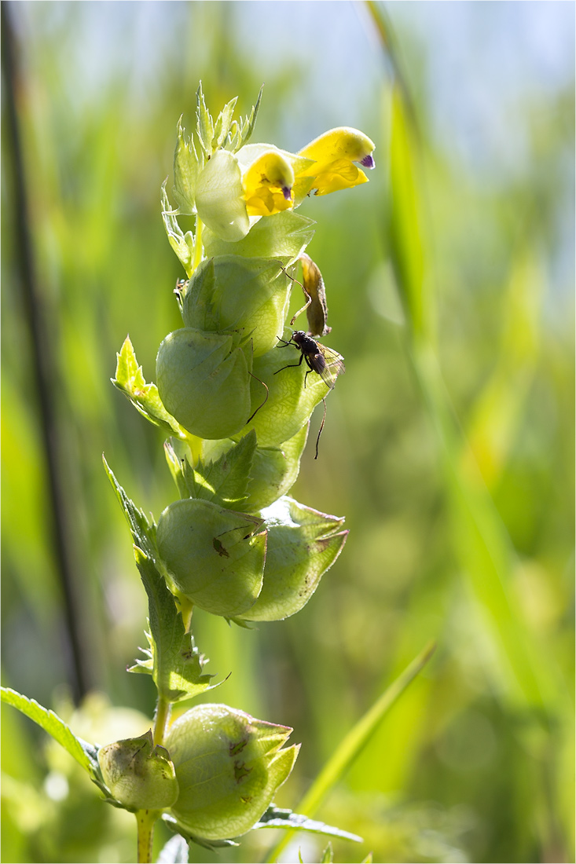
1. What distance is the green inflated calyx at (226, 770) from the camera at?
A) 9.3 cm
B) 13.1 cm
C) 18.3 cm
B) 13.1 cm
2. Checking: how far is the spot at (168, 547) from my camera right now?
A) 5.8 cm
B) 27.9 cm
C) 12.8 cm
C) 12.8 cm
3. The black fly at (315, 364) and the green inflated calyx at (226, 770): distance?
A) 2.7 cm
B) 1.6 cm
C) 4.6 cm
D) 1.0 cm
C) 4.6 cm
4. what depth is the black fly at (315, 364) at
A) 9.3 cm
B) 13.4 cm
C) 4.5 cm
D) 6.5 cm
B) 13.4 cm
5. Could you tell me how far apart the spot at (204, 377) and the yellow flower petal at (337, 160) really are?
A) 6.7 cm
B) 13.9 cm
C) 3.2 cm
C) 3.2 cm
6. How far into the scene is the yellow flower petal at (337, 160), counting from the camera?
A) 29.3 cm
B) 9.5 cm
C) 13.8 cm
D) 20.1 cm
C) 13.8 cm
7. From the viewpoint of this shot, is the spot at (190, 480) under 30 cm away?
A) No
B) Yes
B) Yes
